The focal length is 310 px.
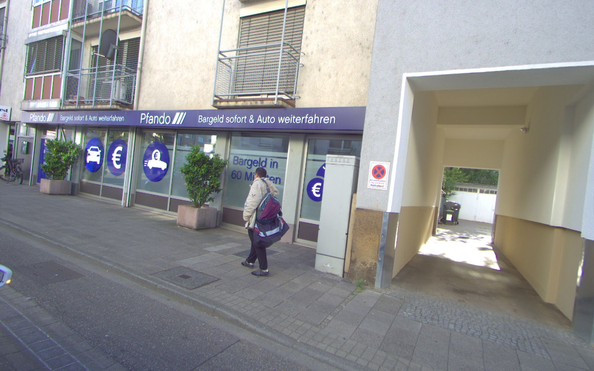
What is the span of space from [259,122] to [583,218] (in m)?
5.75

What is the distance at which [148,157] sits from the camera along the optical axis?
9.46m

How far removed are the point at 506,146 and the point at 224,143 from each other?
1062 cm

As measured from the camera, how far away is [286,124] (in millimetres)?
6497

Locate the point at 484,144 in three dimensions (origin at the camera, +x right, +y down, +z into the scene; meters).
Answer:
(7.82, -2.01, 12.85)

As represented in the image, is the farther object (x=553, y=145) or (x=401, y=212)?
(x=553, y=145)

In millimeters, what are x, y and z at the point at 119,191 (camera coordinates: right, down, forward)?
(-5883, -73, 10057)

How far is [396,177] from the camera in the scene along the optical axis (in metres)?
4.55

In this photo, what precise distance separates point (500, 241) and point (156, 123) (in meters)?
12.2

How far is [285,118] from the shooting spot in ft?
21.4

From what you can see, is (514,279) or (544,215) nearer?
(544,215)

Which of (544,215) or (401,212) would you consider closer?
(401,212)

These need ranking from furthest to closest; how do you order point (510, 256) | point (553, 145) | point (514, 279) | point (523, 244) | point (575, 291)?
point (510, 256) → point (523, 244) → point (514, 279) → point (553, 145) → point (575, 291)

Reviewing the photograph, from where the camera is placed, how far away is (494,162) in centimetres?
1264

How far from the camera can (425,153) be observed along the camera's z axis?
7.50m

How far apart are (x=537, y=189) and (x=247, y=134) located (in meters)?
6.82

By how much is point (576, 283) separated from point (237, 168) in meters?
6.97

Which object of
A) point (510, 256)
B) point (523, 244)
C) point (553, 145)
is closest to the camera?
point (553, 145)

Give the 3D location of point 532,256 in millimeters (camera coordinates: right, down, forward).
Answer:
(4802, 1229, 6263)

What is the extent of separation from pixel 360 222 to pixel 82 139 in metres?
11.3

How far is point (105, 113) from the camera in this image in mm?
9607

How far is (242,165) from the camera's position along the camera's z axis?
7782mm

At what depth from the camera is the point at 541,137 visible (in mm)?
6330
